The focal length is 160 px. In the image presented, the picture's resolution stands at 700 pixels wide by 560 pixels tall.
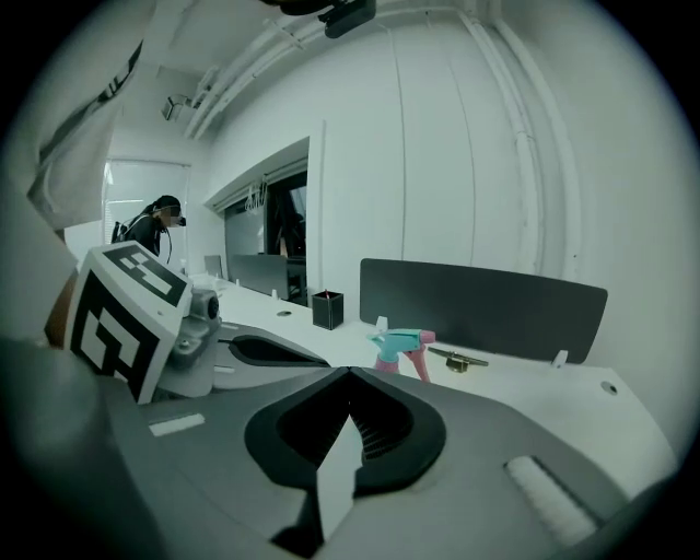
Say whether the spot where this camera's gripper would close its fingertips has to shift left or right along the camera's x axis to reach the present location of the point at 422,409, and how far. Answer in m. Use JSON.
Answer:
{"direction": "right", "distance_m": 0.037}

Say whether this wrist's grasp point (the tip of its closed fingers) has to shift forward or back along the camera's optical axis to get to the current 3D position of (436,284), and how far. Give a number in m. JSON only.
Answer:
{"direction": "forward", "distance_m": 0.327}

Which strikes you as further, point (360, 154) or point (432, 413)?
point (360, 154)

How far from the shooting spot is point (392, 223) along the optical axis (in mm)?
723

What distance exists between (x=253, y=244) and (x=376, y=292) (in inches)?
71.33

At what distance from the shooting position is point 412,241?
694 mm

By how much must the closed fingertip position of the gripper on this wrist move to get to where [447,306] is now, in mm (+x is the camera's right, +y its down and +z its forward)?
(283, 18, 320)

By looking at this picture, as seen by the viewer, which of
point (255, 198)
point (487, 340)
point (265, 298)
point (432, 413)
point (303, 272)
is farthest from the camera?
point (255, 198)

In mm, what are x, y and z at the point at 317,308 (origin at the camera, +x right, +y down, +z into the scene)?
(-115, 95, 563)

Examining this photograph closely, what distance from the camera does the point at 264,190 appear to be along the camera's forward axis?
1417 mm

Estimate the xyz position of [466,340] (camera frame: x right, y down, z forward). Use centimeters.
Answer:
(33.9, 17.3, 41.1)

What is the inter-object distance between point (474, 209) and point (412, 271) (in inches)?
16.69

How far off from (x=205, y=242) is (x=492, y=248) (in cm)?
317.2

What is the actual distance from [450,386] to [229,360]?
0.406m

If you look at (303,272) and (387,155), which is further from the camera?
(303,272)

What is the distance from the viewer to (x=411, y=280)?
1.544 feet

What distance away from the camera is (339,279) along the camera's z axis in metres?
0.900

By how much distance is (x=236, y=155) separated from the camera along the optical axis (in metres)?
1.278

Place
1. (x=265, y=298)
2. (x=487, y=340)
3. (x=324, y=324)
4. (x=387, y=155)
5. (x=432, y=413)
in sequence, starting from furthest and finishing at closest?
(x=265, y=298), (x=387, y=155), (x=324, y=324), (x=487, y=340), (x=432, y=413)

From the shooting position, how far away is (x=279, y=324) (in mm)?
588

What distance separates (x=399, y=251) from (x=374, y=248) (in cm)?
12.3

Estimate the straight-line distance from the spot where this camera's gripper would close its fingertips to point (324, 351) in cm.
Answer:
36.8

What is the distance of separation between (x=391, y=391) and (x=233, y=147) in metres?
2.415

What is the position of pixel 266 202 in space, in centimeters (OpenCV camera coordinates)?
(-82.9, -77.6, 143.1)

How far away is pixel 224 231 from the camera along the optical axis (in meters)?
2.207

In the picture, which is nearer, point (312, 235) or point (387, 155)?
point (387, 155)

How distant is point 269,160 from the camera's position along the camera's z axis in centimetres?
106.7
